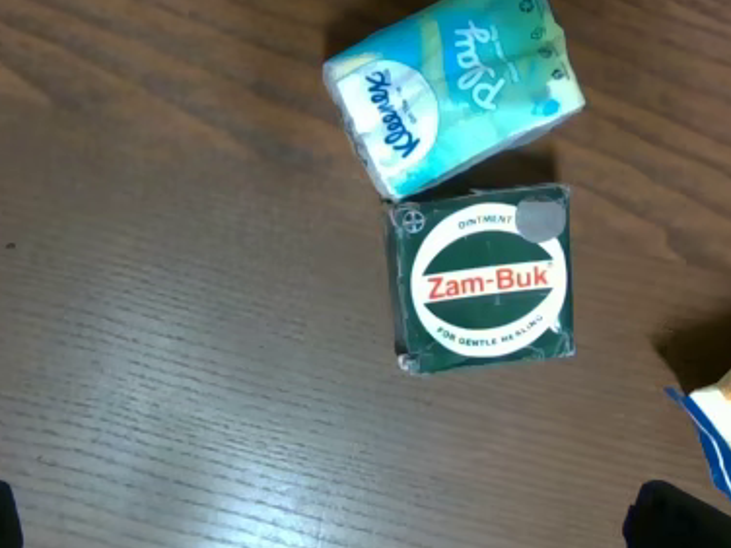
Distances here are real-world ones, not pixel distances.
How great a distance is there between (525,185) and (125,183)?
152 mm

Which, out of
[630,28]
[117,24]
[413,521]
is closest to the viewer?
[117,24]

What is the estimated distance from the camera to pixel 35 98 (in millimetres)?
223

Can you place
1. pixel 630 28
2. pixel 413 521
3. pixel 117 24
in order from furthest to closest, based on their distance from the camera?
pixel 413 521 > pixel 630 28 > pixel 117 24

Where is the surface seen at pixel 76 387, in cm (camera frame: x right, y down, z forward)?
(-11.5, 4.5, 24.1)

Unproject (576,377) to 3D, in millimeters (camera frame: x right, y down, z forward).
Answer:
(86, 43, 264)

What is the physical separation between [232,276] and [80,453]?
0.097 m

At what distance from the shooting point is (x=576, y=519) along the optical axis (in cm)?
27.5

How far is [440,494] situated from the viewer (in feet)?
0.873

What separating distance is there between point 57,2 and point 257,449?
0.604 ft

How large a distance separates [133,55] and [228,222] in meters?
0.069

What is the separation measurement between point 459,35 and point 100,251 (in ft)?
0.491

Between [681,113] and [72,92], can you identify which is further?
[681,113]

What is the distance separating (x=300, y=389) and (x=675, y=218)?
163mm

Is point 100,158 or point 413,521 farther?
point 413,521

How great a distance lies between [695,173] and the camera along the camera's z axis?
255 millimetres

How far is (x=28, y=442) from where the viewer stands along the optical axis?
0.243 meters

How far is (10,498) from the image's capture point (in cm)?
9.2

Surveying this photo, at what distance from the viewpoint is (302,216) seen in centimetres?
24.1

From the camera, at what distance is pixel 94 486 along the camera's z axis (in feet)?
0.816

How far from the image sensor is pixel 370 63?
20.7 centimetres

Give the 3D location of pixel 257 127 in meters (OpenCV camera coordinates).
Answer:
(-0.040, -0.054, 0.234)

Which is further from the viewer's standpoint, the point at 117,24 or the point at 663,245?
the point at 663,245
